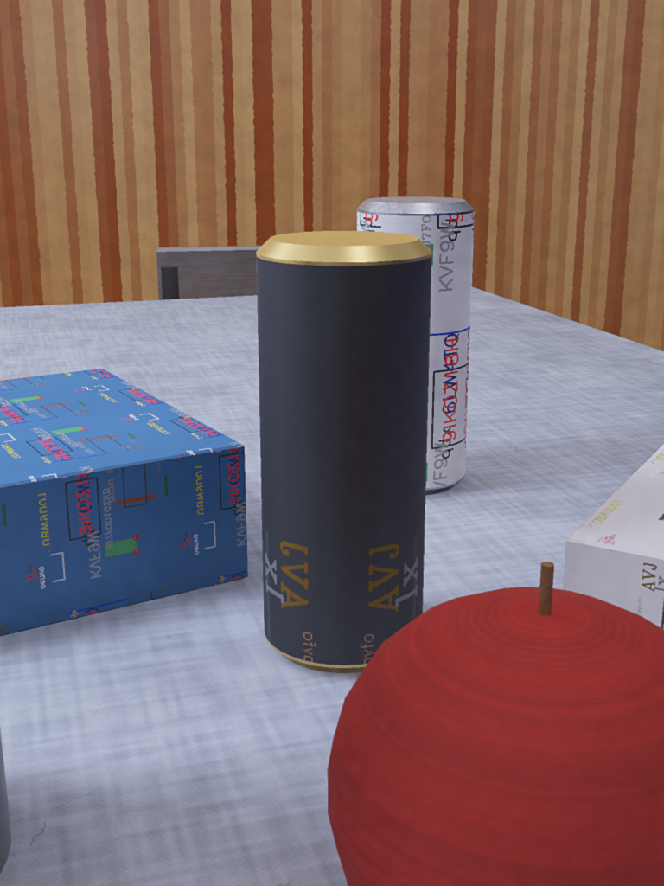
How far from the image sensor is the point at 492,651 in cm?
19.4

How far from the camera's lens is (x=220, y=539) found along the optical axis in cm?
39.8

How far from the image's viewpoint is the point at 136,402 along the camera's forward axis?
0.453 meters

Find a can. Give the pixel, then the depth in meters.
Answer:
(342, 440), 0.312 meters

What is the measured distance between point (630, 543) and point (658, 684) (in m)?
0.133

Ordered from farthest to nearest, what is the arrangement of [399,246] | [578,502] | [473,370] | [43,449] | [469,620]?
[473,370], [578,502], [43,449], [399,246], [469,620]

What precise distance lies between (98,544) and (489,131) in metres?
3.347

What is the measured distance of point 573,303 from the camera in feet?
12.164

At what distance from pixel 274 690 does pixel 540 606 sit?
14.5cm

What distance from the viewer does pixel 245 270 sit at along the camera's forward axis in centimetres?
178.3

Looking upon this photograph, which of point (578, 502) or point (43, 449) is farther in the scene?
point (578, 502)

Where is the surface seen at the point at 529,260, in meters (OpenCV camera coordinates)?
(0.674, -0.621, 3.639)

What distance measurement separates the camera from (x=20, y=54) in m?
3.199

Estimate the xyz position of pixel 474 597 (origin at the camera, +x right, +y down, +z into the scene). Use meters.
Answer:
(0.029, 0.031, 0.217)

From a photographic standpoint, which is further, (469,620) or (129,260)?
(129,260)

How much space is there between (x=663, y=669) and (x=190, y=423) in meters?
0.260

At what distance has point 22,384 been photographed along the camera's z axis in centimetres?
48.5

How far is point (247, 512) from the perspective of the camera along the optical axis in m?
0.479
